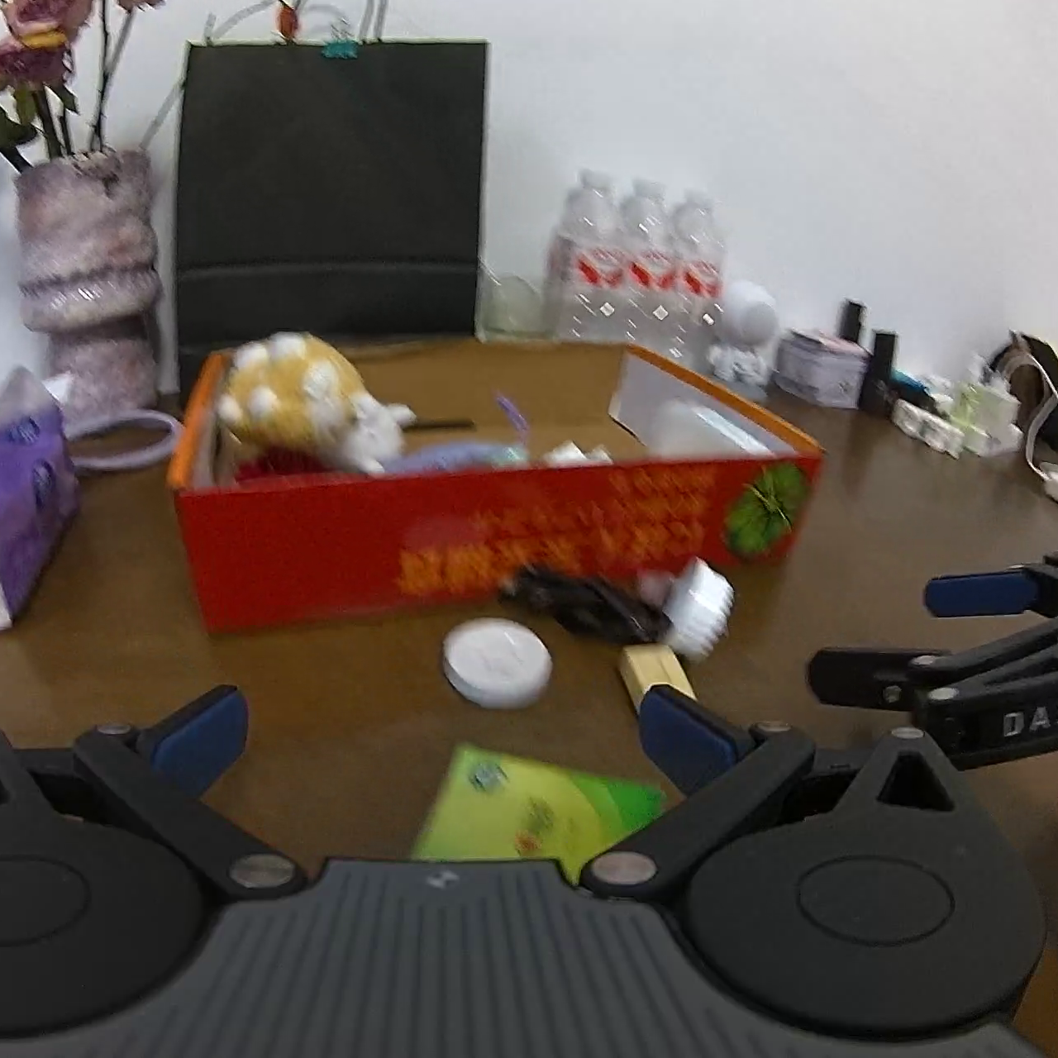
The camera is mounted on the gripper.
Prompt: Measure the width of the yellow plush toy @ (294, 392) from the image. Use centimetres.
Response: 5.4 cm.

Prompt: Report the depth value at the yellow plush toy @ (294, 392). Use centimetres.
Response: 28.4 cm.

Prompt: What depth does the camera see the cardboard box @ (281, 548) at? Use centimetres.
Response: 23.6 cm.

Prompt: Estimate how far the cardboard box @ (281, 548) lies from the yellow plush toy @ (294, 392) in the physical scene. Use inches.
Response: 3.5 in.

